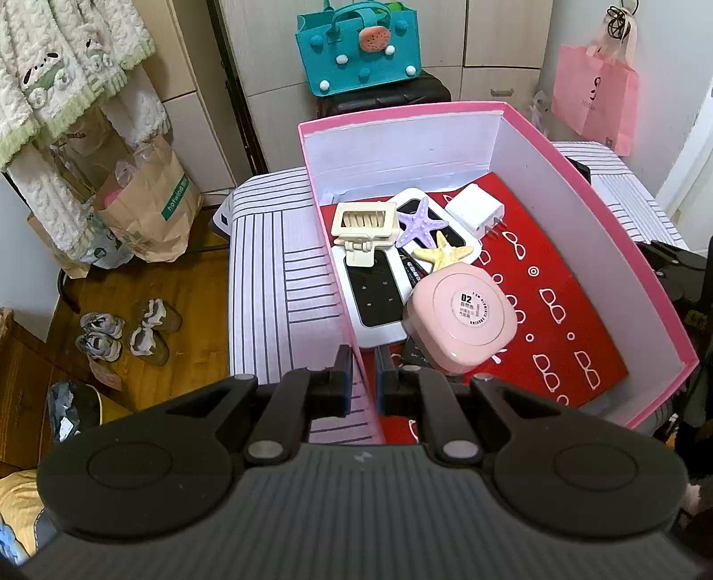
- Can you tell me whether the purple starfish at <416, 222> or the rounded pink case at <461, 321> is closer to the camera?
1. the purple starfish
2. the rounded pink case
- 2. the rounded pink case
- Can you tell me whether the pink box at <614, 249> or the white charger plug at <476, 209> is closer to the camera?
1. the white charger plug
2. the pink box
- 2. the pink box
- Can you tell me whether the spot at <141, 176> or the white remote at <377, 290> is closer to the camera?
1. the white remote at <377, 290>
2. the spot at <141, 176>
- 1. the white remote at <377, 290>
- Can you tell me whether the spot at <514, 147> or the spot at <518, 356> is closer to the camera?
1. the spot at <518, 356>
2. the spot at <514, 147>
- 1. the spot at <518, 356>
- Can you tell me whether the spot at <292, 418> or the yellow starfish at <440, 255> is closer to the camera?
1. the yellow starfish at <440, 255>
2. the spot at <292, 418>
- 2. the spot at <292, 418>
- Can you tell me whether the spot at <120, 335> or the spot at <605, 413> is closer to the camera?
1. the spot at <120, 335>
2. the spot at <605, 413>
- 2. the spot at <605, 413>
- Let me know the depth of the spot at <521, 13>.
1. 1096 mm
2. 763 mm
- 2. 763 mm
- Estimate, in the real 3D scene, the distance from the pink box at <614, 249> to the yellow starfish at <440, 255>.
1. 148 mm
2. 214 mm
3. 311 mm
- 1. 148 mm
